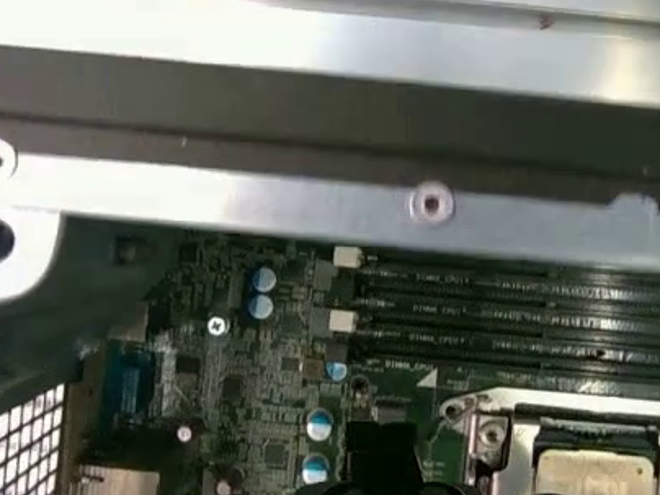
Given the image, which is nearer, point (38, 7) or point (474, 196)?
point (474, 196)

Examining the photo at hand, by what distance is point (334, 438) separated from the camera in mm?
222

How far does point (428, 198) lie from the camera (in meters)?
0.07

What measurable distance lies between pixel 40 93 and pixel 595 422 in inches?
8.05

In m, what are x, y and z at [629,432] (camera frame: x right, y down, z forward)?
(0.100, 0.061, 0.217)

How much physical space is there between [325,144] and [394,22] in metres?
0.19

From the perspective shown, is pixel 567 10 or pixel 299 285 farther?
pixel 567 10

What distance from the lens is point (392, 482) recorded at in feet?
0.41

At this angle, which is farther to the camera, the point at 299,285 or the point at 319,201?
the point at 299,285

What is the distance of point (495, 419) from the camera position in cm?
21.8

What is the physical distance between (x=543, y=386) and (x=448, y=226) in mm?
166

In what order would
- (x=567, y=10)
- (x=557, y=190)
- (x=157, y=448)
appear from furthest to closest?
(x=567, y=10), (x=157, y=448), (x=557, y=190)

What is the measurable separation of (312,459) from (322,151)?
0.544ft

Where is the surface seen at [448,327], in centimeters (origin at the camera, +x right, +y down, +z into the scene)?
(4.0, 2.7, 22.0)

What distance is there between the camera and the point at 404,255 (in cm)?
22.0

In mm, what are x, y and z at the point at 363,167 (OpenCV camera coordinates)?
(4, -9, 73)

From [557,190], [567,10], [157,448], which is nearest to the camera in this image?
[557,190]

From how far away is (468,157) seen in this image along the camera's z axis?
7.2 centimetres

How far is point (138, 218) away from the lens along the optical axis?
0.07 m

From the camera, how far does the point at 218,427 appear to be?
0.22 meters

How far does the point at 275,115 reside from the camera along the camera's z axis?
72mm

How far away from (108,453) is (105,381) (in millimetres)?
22
